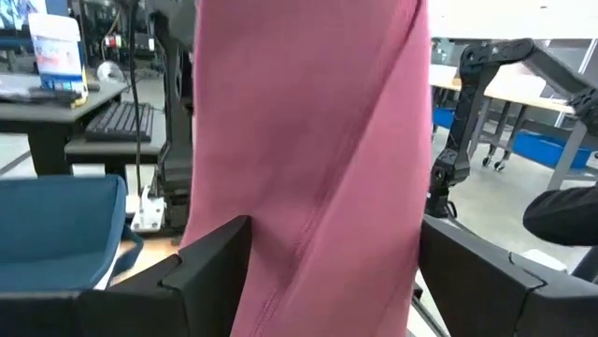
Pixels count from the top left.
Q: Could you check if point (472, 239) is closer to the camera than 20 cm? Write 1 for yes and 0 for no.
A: 1
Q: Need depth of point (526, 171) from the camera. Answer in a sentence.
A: Point (526, 171) has a depth from the camera of 427.9 cm.
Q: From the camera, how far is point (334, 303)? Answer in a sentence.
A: The z-distance from the camera to point (334, 303) is 9.6 cm.
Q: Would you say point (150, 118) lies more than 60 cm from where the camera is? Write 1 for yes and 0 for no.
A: 1
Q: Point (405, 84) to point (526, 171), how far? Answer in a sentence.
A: distance from point (405, 84) to point (526, 171) is roughly 526.8 cm
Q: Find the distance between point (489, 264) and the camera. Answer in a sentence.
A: Point (489, 264) is at a depth of 6.8 cm.
